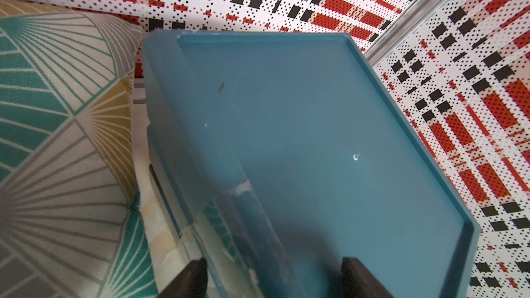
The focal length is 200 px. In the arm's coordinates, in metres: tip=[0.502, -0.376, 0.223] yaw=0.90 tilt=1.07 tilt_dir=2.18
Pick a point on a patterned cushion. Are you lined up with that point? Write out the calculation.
Patterned cushion: pixel (67, 280)
Where the gripper would land if it went straight down: (272, 269)
Offset right in the picture ≈ -0.093 m
Offset up in the picture ≈ -0.004 m
Picture right, in the arm's axes = (cos(yaw), sin(yaw)) = (cos(0.90), sin(0.90)) = (0.622, 0.783)
Picture up, in the arm's axes = (-sin(yaw), cos(yaw)) = (-0.783, 0.622)
Move = offset right × picture right + offset up × picture up = -0.093 × (0.622, 0.783) + (-0.004) × (-0.783, 0.622) = (-0.055, -0.075) m
Target = tip + move = (0.502, -0.376) + (-0.055, -0.075) = (0.447, -0.451) m
Length of the move = √((-0.055)² + (-0.075)²) = 0.093 m
Lined up (within 0.02 m)? 0.093 ≥ 0.02, so no
